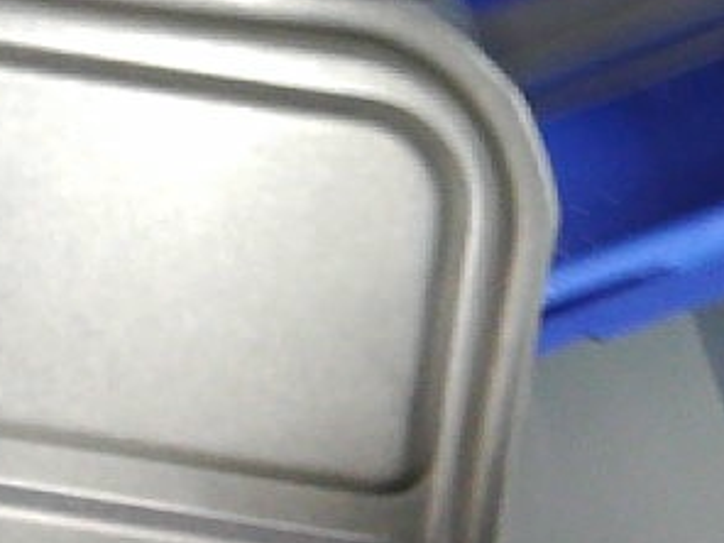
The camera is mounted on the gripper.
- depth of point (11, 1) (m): 0.118
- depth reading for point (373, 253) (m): 0.116
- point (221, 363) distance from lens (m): 0.117
